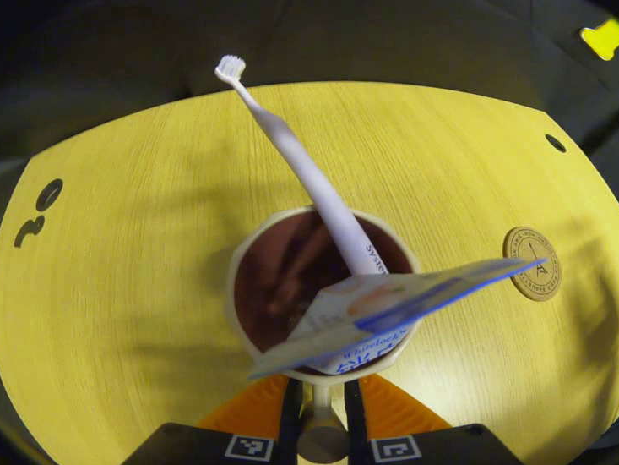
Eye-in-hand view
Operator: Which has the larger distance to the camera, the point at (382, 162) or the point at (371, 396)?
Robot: the point at (382, 162)
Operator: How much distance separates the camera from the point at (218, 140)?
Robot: 28.8 cm
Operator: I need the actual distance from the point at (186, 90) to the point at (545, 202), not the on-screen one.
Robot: 53.1 cm
